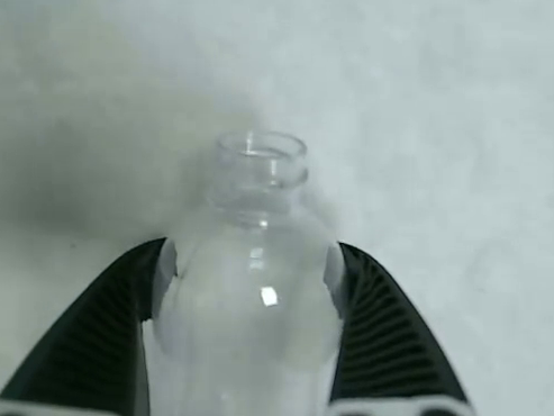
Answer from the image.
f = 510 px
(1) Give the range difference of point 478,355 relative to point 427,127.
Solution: About 30 millimeters.
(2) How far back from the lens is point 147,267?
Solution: About 122 millimeters.
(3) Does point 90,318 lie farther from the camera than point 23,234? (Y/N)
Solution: N.
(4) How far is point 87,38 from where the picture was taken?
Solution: About 108 millimeters.
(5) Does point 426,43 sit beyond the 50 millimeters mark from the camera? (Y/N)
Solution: Y.
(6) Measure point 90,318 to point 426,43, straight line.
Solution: About 90 millimeters.
